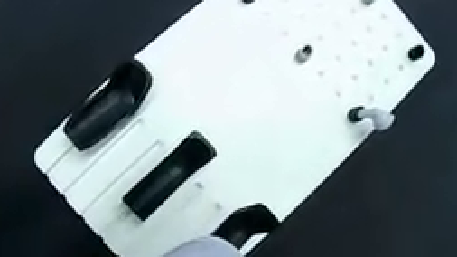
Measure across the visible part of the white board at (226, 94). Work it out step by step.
True size ≈ 15.8 cm
Opposite edges: (167, 30), (313, 190)
Apparent size = √((313 − 167)² + (190 − 30)²) = 217 px
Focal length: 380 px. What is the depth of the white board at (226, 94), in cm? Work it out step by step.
Depth = focal length × true size / apparent size = 380 × 15.8 / 217 = 27.7 cm
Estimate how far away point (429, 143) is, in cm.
30.2
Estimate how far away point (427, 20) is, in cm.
30.3
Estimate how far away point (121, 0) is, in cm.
25.8
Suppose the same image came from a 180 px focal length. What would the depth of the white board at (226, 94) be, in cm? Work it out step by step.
Depth = focal length × true size / apparent size = 180 × 15.8 / 217 = 13.1 cm
